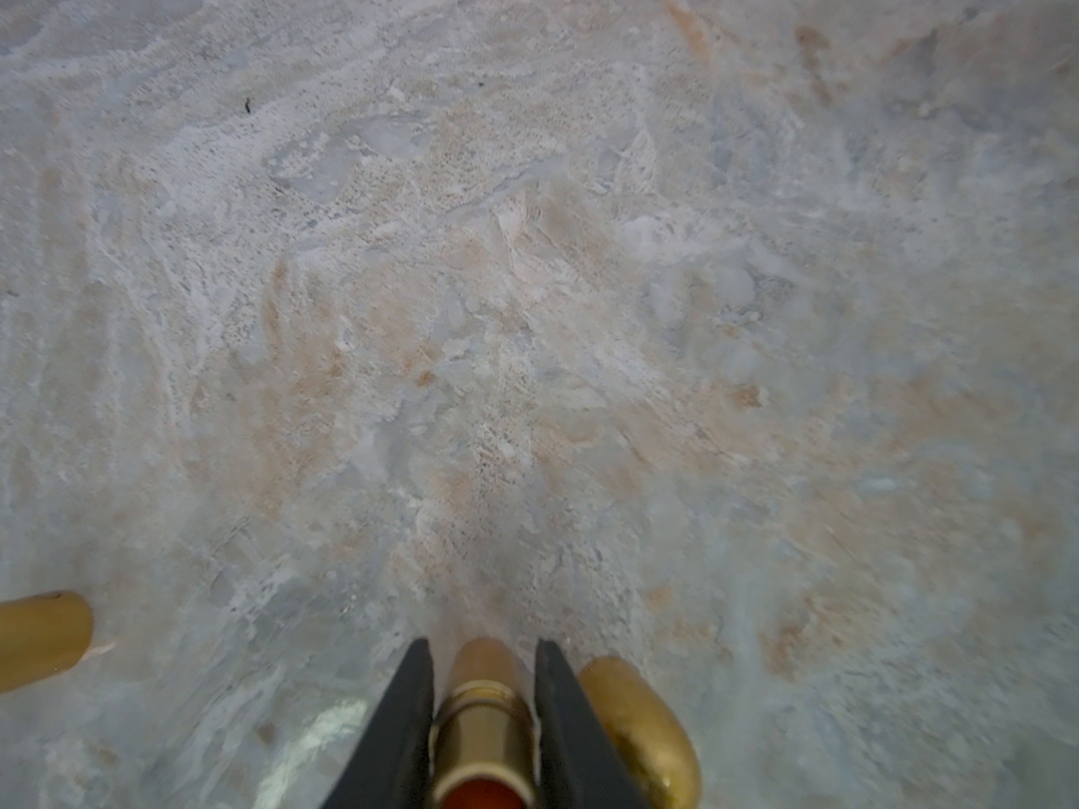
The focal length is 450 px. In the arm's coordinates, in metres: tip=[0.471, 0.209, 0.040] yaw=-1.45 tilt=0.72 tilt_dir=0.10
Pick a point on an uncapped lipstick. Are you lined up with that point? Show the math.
Uncapped lipstick: at (481, 722)
Spot straight below the gripper: (493, 663)
Gap right in the image ≈ -0.002 m
Gap up in the image ≈ -0.003 m
Image right, in the arm's axes = (cos(yaw), sin(yaw)) = (cos(-1.45), sin(-1.45)) = (0.121, -0.993)
Image up, in the arm's axes = (-sin(yaw), cos(yaw)) = (0.993, 0.121)
Move = gap right × image right + gap up × image up = -0.002 × (0.121, -0.993) + (-0.003) × (0.993, 0.121) = (-0.003, 0.002) m
Goal = tip + move = (0.471, 0.209) + (-0.003, 0.002) = (0.468, 0.211) m
Length of the move = √((-0.003)² + 0.002²) = 0.004 m
Lined up (within 0.02 m)? 0.004 < 0.02, so yes
